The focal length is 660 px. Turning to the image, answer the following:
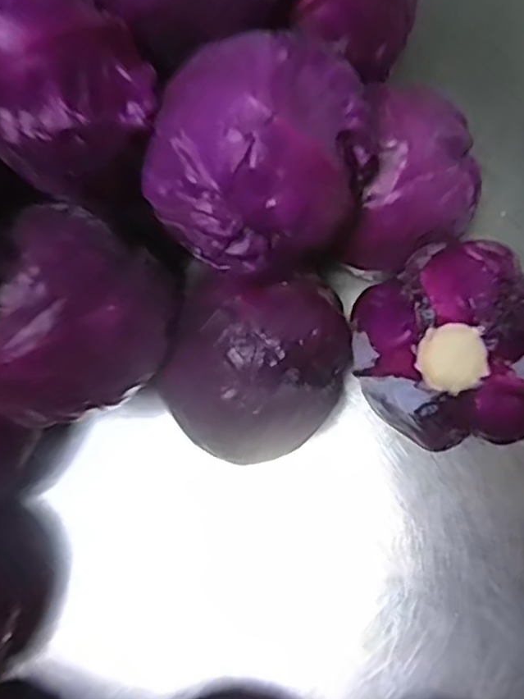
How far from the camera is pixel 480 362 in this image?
28.9 cm

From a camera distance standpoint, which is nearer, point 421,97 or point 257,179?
point 257,179

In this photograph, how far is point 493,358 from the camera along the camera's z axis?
289mm

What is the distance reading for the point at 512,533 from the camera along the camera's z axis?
1.202 ft

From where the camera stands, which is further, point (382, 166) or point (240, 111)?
point (382, 166)

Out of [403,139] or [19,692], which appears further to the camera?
[19,692]

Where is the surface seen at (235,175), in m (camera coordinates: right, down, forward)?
(-0.010, -0.065, 0.243)

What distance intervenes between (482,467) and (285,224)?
0.666 feet

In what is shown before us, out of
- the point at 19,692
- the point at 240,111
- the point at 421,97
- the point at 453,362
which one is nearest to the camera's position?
the point at 240,111

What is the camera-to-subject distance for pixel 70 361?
275 millimetres

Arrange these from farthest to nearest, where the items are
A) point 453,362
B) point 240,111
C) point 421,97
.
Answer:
point 421,97, point 453,362, point 240,111

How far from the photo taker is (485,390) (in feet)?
0.961

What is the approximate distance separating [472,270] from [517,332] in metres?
0.035

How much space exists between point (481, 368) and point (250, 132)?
145 millimetres

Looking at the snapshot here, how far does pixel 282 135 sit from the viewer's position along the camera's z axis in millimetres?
240

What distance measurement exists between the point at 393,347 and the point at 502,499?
0.132 meters

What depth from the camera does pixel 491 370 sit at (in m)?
0.289

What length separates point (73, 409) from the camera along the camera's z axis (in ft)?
0.954

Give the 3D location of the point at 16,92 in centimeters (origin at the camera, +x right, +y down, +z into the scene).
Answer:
(-8.6, -9.1, 23.0)

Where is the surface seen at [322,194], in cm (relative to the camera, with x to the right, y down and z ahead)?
(2.4, -6.1, 25.5)

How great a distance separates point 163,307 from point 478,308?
14.2 centimetres

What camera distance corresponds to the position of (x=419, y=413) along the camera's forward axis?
0.999ft

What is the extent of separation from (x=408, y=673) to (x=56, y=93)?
32.4 centimetres
